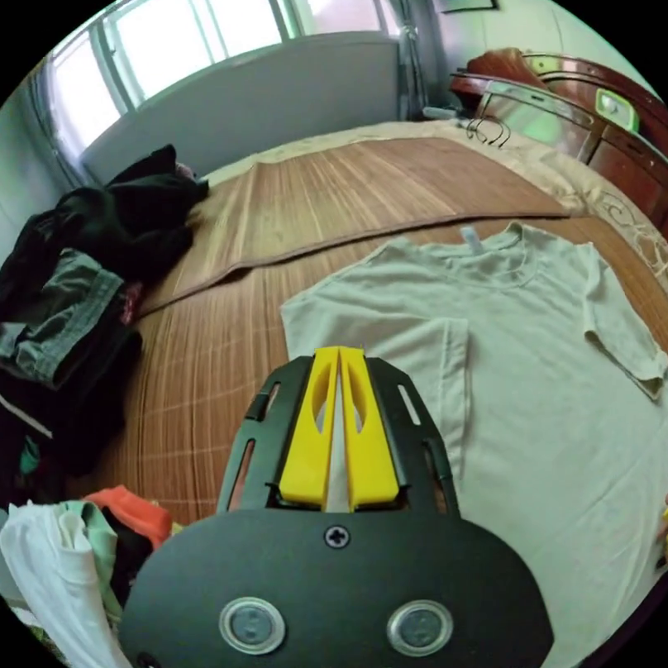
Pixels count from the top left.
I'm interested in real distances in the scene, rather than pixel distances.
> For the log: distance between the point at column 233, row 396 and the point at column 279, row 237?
30.2 centimeters
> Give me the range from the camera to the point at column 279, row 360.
27.3 centimeters
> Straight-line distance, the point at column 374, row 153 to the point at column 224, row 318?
74.0 centimeters
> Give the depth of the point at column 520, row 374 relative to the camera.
21.1 centimeters
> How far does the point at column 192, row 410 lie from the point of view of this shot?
26.1 centimeters
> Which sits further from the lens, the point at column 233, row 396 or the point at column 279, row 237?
the point at column 279, row 237
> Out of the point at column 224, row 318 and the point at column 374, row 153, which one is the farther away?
the point at column 374, row 153
